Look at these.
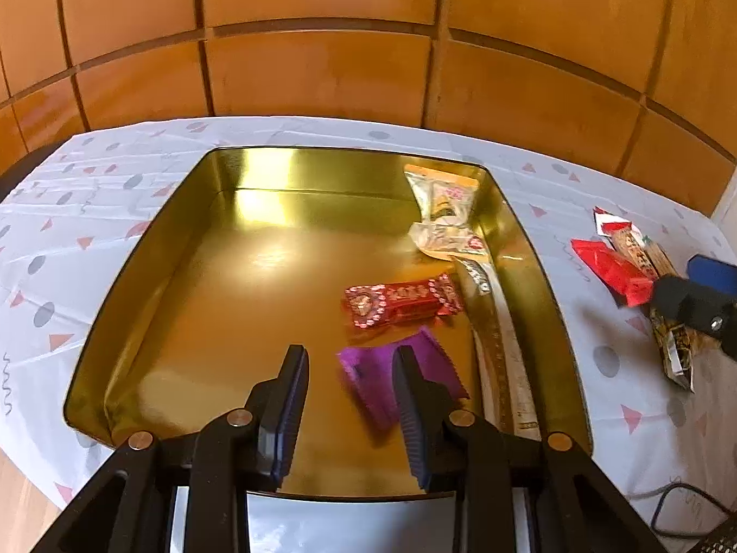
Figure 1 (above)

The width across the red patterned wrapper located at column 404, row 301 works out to 2.9 centimeters.
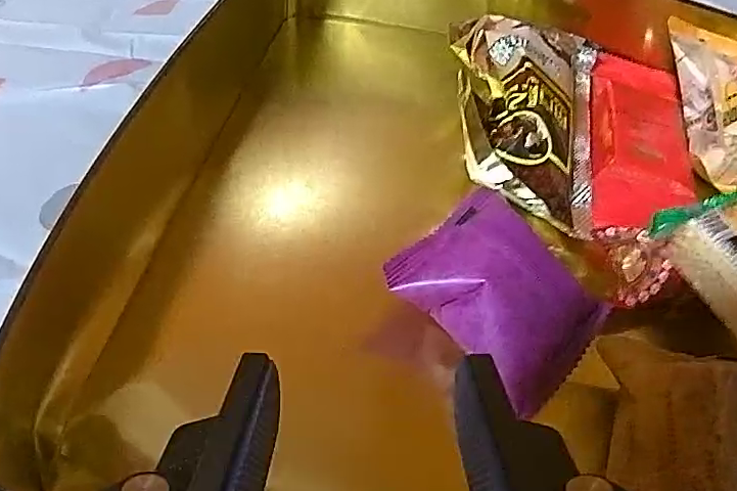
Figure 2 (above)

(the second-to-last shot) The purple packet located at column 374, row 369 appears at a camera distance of 18.3 centimeters.
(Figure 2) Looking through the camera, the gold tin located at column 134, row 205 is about 19.8 centimeters away.
